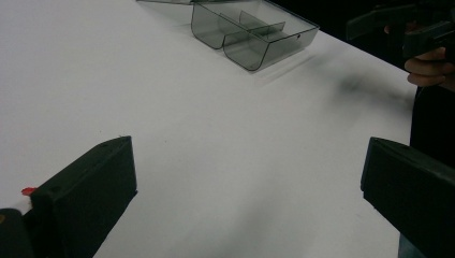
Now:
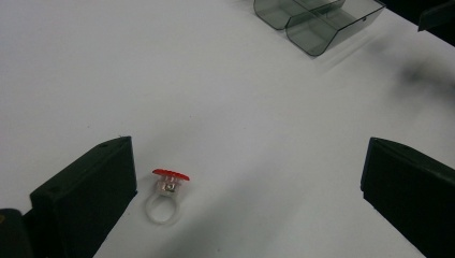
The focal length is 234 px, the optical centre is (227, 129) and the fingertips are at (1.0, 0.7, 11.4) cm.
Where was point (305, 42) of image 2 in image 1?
[245, 60]
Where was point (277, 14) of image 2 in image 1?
[217, 36]
